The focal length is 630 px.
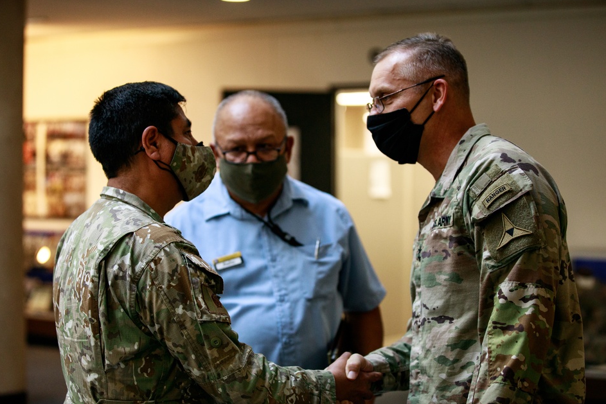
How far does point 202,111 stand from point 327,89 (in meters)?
1.31

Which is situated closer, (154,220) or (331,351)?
(154,220)

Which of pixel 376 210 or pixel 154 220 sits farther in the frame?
pixel 376 210

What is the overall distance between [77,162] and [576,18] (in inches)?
206

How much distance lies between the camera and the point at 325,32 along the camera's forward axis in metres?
5.83

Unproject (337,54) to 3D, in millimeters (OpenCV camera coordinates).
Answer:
(314, -1365, 5822)

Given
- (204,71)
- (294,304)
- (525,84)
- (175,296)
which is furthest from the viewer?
(204,71)

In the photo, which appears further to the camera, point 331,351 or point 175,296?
point 331,351

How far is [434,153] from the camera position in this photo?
1837 millimetres

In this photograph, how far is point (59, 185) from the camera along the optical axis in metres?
7.10

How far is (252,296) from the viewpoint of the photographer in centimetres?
227

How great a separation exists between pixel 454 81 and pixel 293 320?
994mm

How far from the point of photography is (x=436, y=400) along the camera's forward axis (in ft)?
5.37

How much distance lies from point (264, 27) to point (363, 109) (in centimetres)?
231

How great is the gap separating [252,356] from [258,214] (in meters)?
0.91

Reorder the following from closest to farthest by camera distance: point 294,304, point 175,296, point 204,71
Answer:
point 175,296, point 294,304, point 204,71

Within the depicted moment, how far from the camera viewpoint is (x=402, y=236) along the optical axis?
6.68 metres

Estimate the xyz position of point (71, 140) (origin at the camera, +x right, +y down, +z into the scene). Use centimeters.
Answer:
(-260, -69, 705)

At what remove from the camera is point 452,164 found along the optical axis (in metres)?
1.73

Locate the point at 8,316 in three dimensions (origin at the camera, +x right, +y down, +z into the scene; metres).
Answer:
(-2.19, 0.86, 4.66)

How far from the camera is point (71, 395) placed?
1535 mm

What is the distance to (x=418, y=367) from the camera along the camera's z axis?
1.70 m

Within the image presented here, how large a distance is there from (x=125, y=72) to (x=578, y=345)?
6009mm
